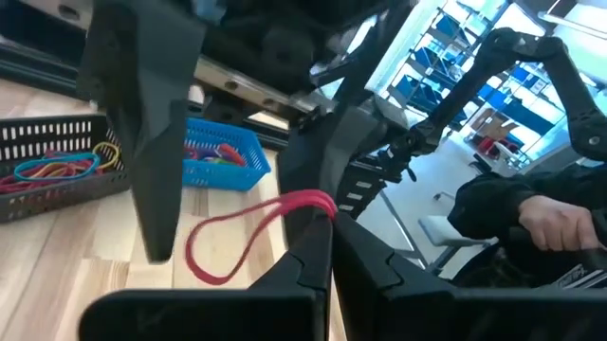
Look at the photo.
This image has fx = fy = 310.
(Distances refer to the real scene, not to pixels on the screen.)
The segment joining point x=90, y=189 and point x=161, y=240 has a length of 32.3 centimetres.
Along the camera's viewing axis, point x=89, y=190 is 34.8 centimetres out.
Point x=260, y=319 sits 3.5 centimetres from the camera.
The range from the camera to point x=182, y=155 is 10.4 centimetres.
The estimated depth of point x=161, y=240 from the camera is 9.7 centimetres.
